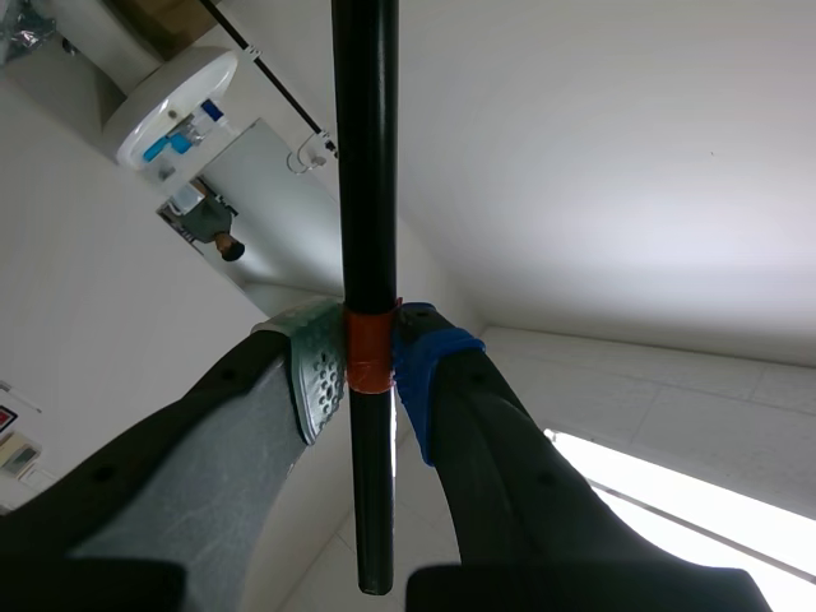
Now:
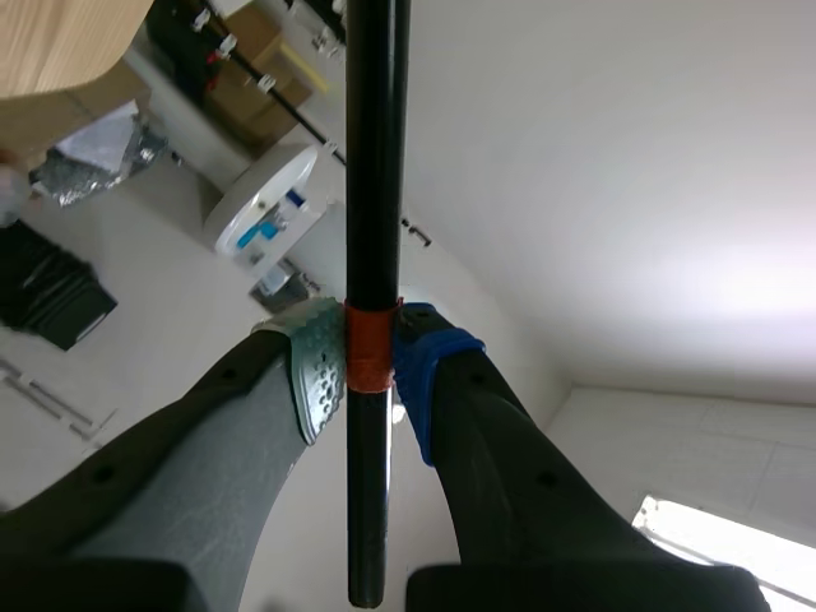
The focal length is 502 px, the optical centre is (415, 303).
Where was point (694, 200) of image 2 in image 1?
[618, 150]
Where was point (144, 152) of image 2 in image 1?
[26, 34]
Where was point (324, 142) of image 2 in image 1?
[245, 47]
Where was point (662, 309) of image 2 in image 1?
[577, 255]
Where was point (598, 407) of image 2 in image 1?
[510, 346]
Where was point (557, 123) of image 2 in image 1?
[496, 55]
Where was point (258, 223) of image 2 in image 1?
[168, 134]
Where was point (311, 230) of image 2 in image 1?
[229, 148]
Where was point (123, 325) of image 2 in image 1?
[4, 237]
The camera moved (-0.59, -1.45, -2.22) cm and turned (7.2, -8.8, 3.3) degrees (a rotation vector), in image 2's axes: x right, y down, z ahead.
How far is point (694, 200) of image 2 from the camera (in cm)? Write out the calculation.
Same point in image 1: (618, 150)
Lens distortion: small
With the camera's turn undone = (618, 150) rotated by (-7.2, 8.8, -3.3) degrees = (698, 194)
Shift in y = 194 - 200 = -6 px, too small to triangulate
Depth: about 139.2 cm
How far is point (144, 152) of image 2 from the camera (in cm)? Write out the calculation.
Same point in image 1: (26, 34)
Lens distortion: small
With the camera's turn undone = (26, 34) rotated by (-7.2, 8.8, -3.3) degrees = (142, 148)
Shift in y = 148 - 152 = -4 px, too small to triangulate
Depth: about 182.5 cm
